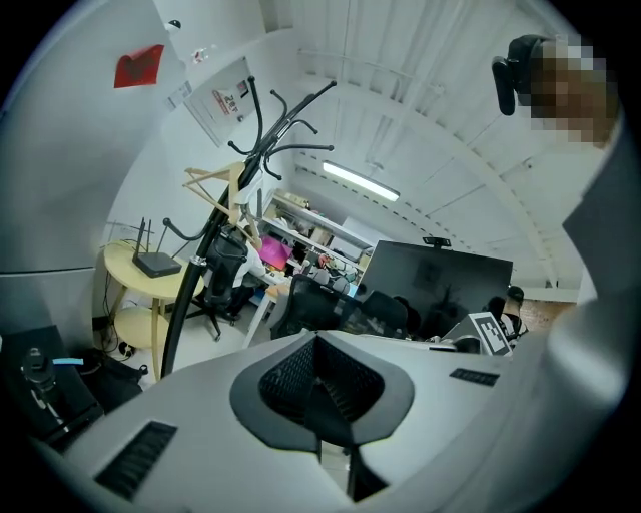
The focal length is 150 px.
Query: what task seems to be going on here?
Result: it's hard to tell from this photo, as no clear task is visible in the office.
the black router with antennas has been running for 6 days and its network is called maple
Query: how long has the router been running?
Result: 6 days
Query: Ranking the rack seen at (250, 169) and the spot at (381, 136) by distance from the camera, which comes out farther?
Result: The spot at (381, 136).
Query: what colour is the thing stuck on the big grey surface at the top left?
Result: red
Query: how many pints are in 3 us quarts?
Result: 6 pints
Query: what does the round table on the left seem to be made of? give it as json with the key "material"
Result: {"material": "wood"}
Query: I'd like to know the distance between the spot at (381, 136) and the rack seen at (250, 169). Give it in centimeters.
Result: 196.3 centimeters.
